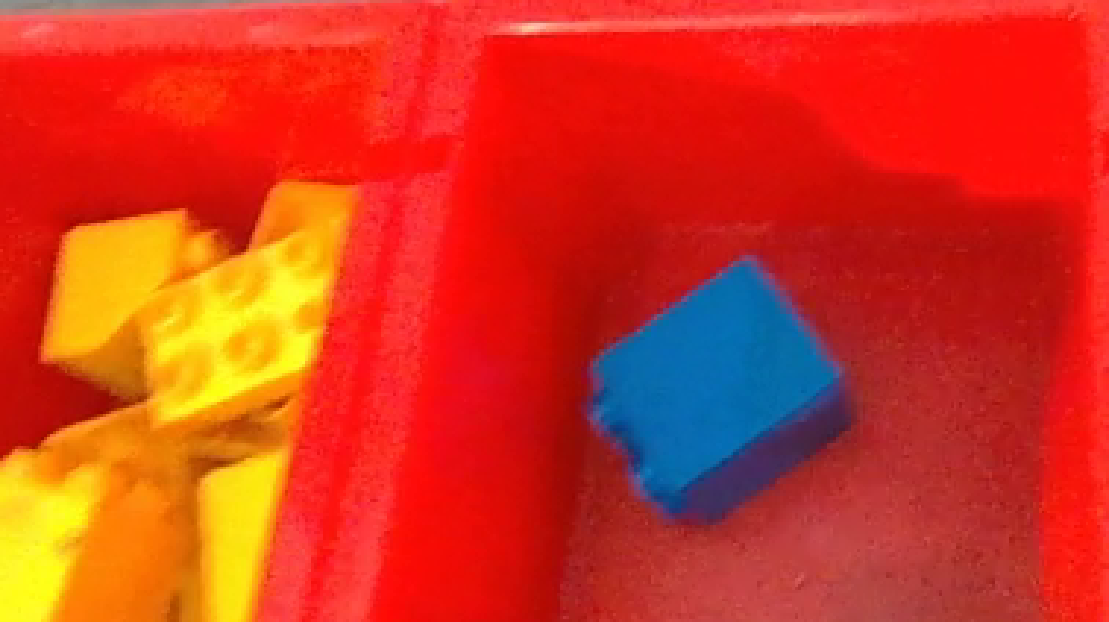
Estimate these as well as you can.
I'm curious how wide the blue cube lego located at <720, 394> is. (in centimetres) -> I'd say 4 centimetres.
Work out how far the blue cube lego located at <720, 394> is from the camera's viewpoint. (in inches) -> About 8 inches.
